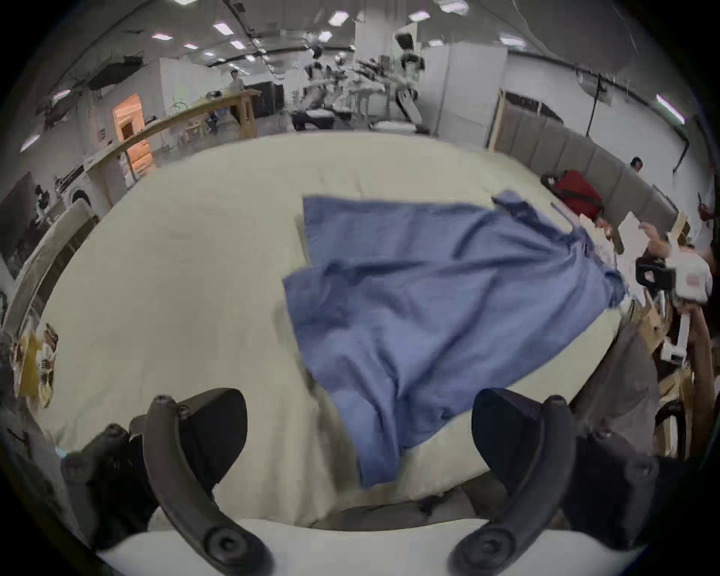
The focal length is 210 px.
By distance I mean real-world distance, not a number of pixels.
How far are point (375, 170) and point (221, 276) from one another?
1.314 ft

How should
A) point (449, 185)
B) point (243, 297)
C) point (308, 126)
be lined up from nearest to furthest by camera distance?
point (243, 297)
point (449, 185)
point (308, 126)

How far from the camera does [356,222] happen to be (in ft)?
0.888

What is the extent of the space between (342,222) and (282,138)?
2.544ft

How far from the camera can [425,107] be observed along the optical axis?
265.4cm

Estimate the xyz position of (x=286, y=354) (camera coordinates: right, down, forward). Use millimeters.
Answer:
(-61, 54, 165)

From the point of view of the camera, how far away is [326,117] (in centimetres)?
269.7

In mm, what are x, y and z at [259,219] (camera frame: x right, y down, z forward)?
(-152, -104, 288)

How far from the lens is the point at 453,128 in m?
2.336

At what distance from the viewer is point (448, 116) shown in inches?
91.29

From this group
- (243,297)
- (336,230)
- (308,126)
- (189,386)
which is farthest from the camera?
(308,126)

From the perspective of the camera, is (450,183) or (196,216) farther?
(450,183)

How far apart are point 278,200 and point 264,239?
4.49 inches

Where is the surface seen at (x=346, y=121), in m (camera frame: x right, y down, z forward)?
(-0.288, -3.518, 3.596)

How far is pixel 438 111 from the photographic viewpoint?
7.962ft

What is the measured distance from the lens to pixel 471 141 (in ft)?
7.163

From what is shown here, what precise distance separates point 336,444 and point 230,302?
0.544 ft

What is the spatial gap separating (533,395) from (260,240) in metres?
0.361

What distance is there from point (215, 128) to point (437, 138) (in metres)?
5.492

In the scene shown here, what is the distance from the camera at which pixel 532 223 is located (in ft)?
1.078

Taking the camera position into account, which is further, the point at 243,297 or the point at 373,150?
the point at 373,150

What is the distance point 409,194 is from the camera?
37.1 centimetres

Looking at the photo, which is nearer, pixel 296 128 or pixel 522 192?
pixel 522 192
